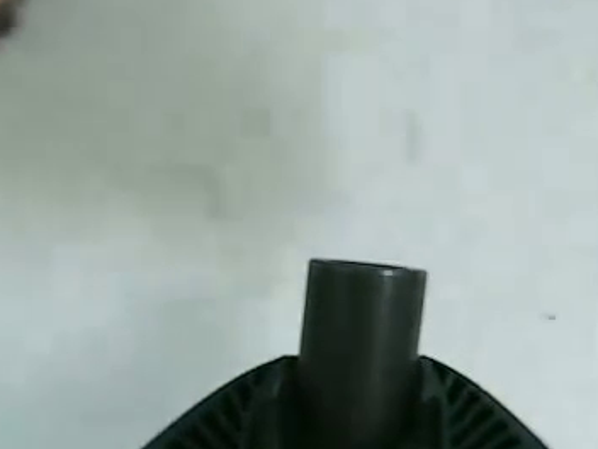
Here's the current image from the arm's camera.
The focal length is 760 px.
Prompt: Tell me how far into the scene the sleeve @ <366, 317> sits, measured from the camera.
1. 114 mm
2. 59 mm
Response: 1

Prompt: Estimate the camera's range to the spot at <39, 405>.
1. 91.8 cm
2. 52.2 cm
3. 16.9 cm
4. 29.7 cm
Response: 3

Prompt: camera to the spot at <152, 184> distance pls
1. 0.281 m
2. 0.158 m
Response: 2

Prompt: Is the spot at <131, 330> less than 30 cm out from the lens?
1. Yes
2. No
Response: 1

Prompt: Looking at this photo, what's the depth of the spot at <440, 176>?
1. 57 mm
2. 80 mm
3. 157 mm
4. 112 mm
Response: 3

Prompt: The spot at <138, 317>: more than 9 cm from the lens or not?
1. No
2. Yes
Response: 2

